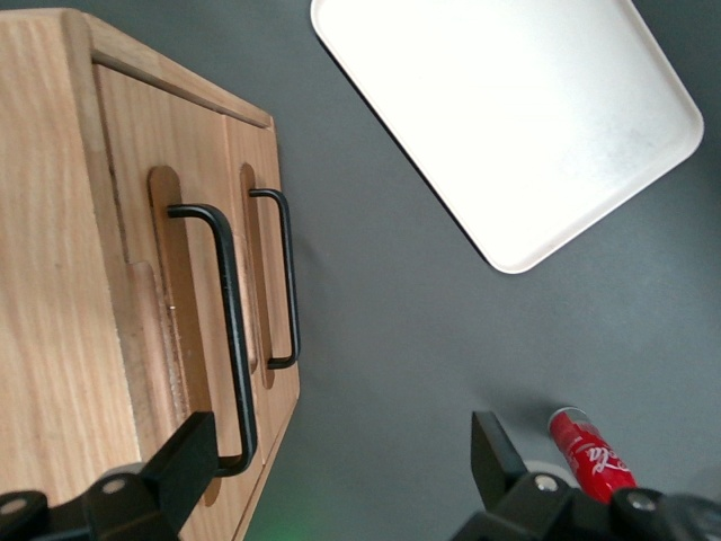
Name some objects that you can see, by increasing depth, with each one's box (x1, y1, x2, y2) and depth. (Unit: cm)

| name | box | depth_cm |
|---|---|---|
| wooden cabinet | [0, 9, 299, 540] | 19.1 |
| red soda can | [549, 407, 637, 503] | 44.6 |
| white tray | [311, 0, 703, 273] | 47.5 |

